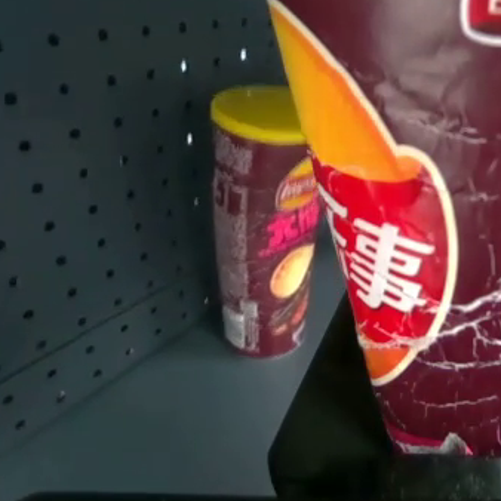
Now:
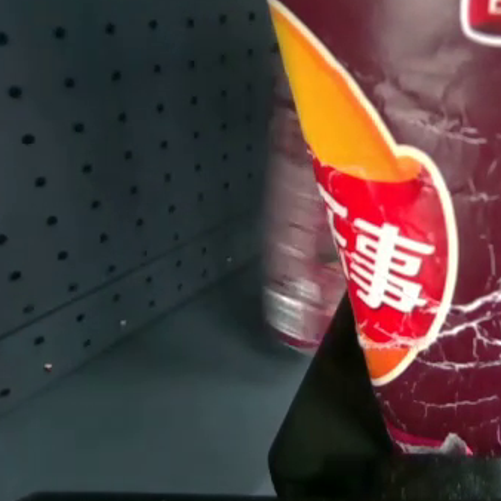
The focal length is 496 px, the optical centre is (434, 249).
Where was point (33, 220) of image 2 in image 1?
[42, 261]
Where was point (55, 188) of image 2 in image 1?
[62, 230]
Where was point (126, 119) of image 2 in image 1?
[127, 161]
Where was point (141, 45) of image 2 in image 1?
[138, 91]
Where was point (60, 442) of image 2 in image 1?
[73, 470]
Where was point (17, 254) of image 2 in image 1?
[28, 293]
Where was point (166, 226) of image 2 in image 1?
[169, 257]
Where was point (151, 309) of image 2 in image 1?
[158, 337]
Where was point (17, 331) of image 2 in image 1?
[30, 365]
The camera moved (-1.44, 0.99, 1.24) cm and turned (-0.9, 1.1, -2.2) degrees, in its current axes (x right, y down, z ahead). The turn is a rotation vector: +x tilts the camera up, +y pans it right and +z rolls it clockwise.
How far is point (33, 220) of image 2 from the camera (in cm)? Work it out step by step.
In image 1: (42, 261)
Lens distortion: too large to triangulate
Estimated depth ≈ 27.5 cm
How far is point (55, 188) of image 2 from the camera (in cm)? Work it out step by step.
In image 1: (62, 230)
Lens distortion: too large to triangulate
Estimated depth ≈ 27.8 cm
